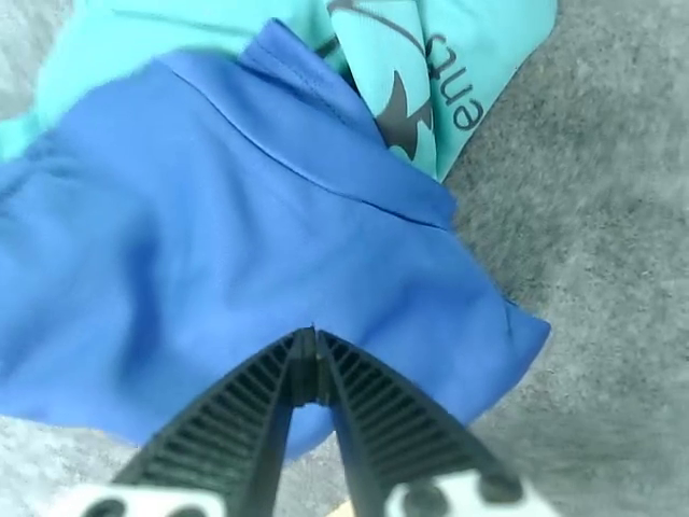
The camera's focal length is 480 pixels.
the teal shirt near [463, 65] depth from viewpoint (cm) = 20
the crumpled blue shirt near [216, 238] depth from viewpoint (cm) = 15
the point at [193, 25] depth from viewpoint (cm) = 18
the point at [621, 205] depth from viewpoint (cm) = 22
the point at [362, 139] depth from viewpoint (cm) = 17
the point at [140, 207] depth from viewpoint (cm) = 16
